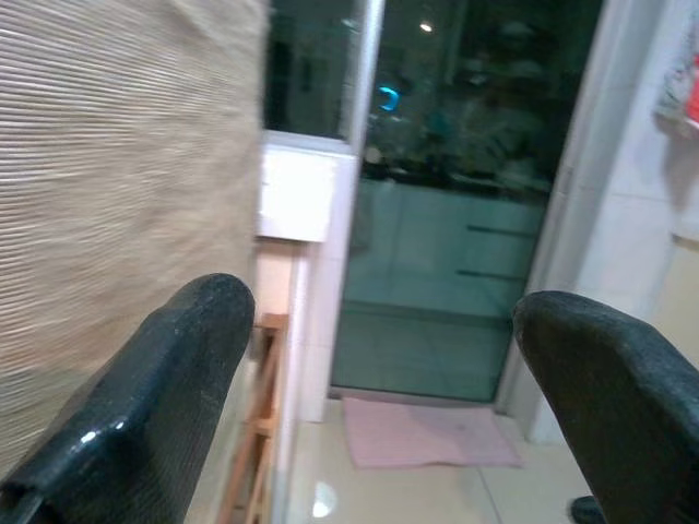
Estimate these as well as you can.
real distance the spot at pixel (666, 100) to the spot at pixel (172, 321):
115.9 cm.
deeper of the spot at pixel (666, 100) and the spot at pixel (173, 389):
The spot at pixel (666, 100).
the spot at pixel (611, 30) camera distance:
98.6 cm.
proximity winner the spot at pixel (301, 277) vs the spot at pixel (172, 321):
The spot at pixel (172, 321).
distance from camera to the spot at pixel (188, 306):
7.8 cm.
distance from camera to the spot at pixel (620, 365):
6.9 cm.
